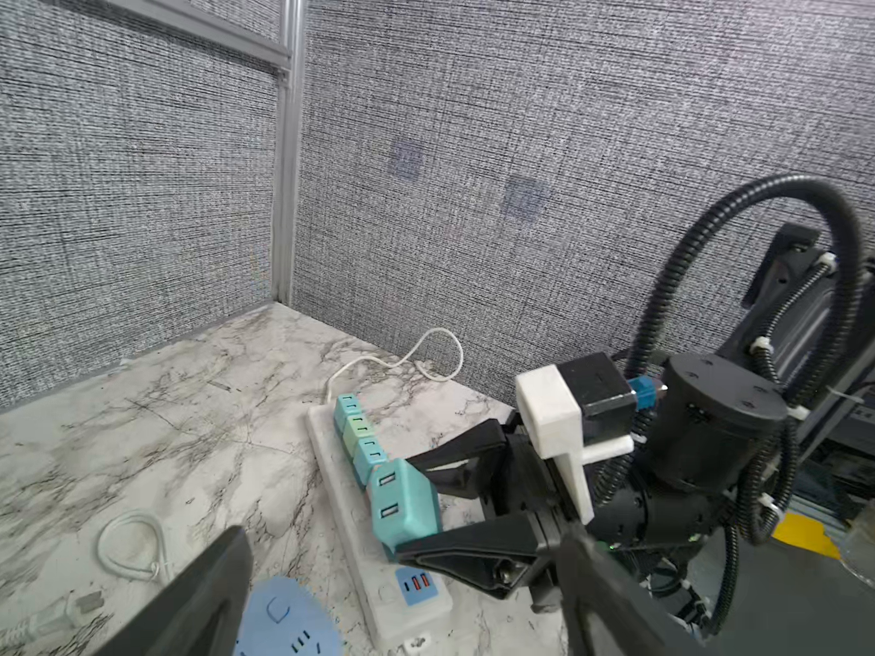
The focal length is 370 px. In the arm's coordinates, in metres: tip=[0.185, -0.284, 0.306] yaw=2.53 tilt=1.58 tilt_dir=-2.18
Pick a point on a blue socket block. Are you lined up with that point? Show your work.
Blue socket block: pixel (404, 504)
Going straight down, the gripper lands: below the image
Error right in the image ~ 0.019 m
Error up in the image ~ 0.079 m
Image right, in the arm's axes = (cos(yaw), sin(yaw)) = (cos(2.53), sin(2.53)) = (-0.819, 0.574)
Image up, in the arm's axes = (-sin(yaw), cos(yaw)) = (-0.574, -0.819)
Move = error right * image right + error up * image up = 0.019 * (-0.819, 0.574) + 0.079 * (-0.574, -0.819) = (-0.061, -0.054) m
Target = tip + move = (0.185, -0.284) + (-0.061, -0.054) = (0.124, -0.338) m
Length of the move = sqrt((-0.061)**2 + (-0.054)**2) = 0.081 m
Lined up (within 0.02 m)? 0.081 >= 0.02, so no
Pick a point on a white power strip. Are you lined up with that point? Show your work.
White power strip: pixel (397, 620)
Going straight down, the gripper lands: below the image
Error right in the image ~ 0.052 m
Error up in the image ~ 0.124 m
Image right, in the arm's axes = (cos(yaw), sin(yaw)) = (cos(2.53), sin(2.53)) = (-0.819, 0.574)
Image up, in the arm's axes = (-sin(yaw), cos(yaw)) = (-0.574, -0.819)
Move = error right * image right + error up * image up = 0.052 * (-0.819, 0.574) + 0.124 * (-0.574, -0.819) = (-0.114, -0.072) m
Target = tip + move = (0.185, -0.284) + (-0.114, -0.072) = (0.071, -0.356) m
Length of the move = sqrt((-0.114)**2 + (-0.072)**2) = 0.135 m
Lined up (within 0.02 m)? 0.135 >= 0.02, so no
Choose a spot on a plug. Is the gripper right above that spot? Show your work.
Plug: pixel (346, 406)
Going straight down, the gripper lands: below the image
Error right in the image ~ -0.026 m
Error up in the image ~ 0.336 m
Image right, in the arm's axes = (cos(yaw), sin(yaw)) = (cos(2.53), sin(2.53)) = (-0.819, 0.574)
Image up, in the arm's axes = (-sin(yaw), cos(yaw)) = (-0.574, -0.819)
Move = error right * image right + error up * image up = -0.026 * (-0.819, 0.574) + 0.336 * (-0.574, -0.819) = (-0.172, -0.290) m
Target = tip + move = (0.185, -0.284) + (-0.172, -0.290) = (0.013, -0.574) m
Length of the move = sqrt((-0.172)**2 + (-0.290)**2) = 0.337 m
Lined up (within 0.02 m)? 0.337 >= 0.02, so no
